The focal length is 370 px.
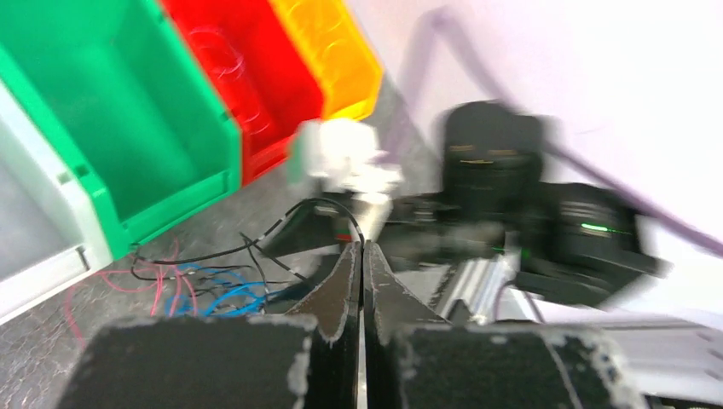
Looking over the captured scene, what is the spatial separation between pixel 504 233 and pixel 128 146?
1.038 ft

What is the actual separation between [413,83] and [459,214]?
48.6 cm

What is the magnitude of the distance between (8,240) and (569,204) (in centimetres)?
38.3

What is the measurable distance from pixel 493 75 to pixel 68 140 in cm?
56.6

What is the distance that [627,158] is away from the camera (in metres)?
0.561

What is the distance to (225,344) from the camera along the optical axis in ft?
0.104

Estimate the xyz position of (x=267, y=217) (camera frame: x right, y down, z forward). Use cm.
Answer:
(-10.8, 1.4, 39.7)

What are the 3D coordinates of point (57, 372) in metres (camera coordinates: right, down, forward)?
(-0.213, 0.116, 0.251)

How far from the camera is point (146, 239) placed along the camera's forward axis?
0.279 meters

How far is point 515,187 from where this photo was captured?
219mm

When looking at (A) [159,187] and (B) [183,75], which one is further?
(A) [159,187]

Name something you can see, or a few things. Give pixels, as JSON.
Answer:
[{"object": "black cable", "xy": [234, 250]}]

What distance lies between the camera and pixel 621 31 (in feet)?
1.600

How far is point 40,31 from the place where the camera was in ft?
0.874

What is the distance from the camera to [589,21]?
0.498 m

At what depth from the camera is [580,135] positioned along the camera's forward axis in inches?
22.74

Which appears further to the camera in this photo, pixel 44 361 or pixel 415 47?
pixel 415 47

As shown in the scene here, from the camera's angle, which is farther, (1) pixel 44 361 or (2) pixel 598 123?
(2) pixel 598 123
